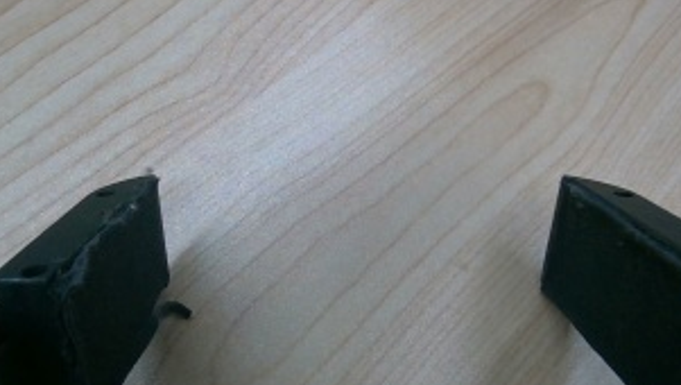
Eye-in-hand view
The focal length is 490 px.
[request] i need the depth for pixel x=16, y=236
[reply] Roughly 10.1 centimetres.
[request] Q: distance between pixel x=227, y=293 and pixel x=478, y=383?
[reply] 5.2 centimetres
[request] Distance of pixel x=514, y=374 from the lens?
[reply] Depth: 9.3 centimetres.
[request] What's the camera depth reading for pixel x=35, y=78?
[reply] Pixel x=35, y=78 sits about 12.1 centimetres away.
